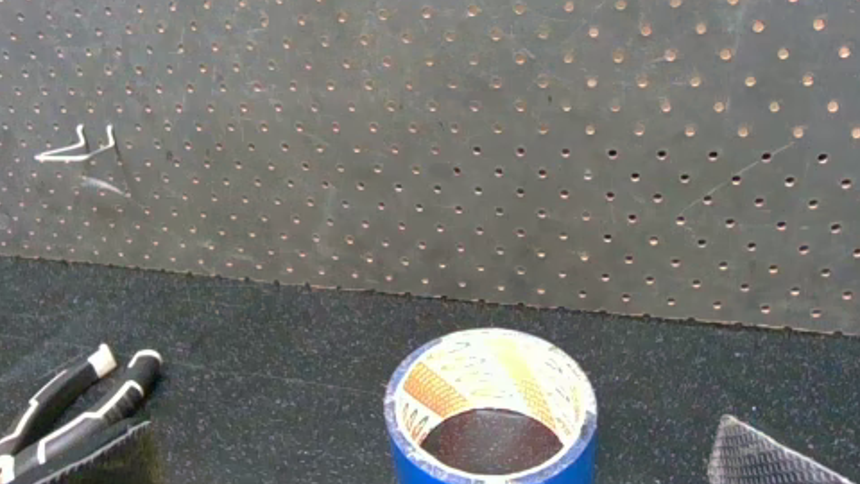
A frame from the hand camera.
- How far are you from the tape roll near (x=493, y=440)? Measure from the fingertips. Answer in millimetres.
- Approx. 206mm.
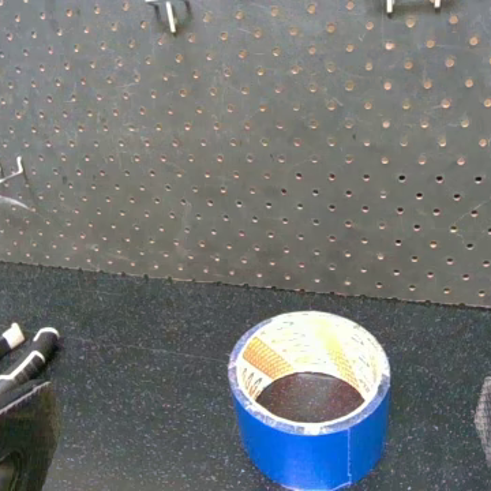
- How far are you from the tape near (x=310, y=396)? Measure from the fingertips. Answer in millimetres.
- Approx. 206mm.
